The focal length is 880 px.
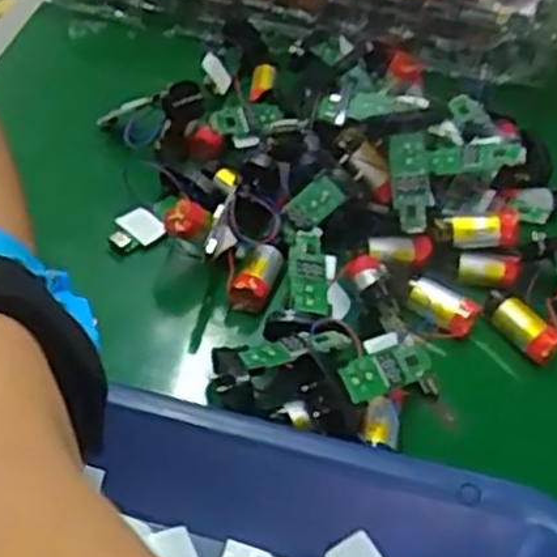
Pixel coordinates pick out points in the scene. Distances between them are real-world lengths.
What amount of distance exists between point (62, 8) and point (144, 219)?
188 millimetres

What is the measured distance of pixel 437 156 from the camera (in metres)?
0.401

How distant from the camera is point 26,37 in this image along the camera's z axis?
0.530m

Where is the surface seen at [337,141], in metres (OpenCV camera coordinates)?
(0.027, -0.062, 0.403)

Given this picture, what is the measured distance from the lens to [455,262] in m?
0.401

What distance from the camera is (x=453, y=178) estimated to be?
412 millimetres

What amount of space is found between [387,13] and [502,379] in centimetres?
25.3

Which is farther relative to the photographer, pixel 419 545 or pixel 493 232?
pixel 493 232

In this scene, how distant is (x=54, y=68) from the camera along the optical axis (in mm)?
542

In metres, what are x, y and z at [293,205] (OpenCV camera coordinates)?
(0.007, -0.032, 0.392)

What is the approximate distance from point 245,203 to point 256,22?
15.8 centimetres

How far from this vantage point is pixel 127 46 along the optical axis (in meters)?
0.528

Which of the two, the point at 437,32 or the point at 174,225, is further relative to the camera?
the point at 437,32

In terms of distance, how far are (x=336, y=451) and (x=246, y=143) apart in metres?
0.179

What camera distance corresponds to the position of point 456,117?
45.9 centimetres

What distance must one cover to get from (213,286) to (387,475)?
0.130 meters

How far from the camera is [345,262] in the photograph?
1.286 feet

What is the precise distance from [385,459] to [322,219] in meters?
0.138

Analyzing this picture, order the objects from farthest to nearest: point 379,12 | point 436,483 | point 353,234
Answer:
point 379,12
point 353,234
point 436,483

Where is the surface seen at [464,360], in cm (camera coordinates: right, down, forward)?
(12.4, 5.4, 59.3)

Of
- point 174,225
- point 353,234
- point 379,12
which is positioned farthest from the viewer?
point 379,12

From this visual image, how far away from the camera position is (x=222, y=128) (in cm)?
41.8
